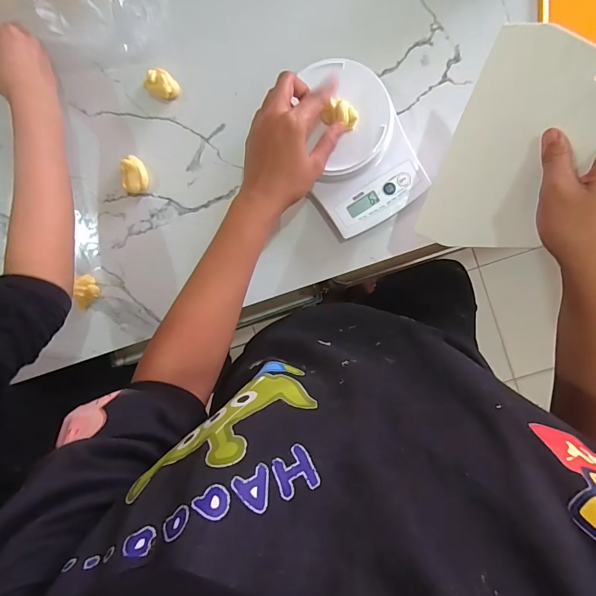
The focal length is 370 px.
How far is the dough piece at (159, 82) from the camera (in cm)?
45.1
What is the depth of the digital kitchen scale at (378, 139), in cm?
43.0
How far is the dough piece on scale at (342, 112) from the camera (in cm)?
39.7
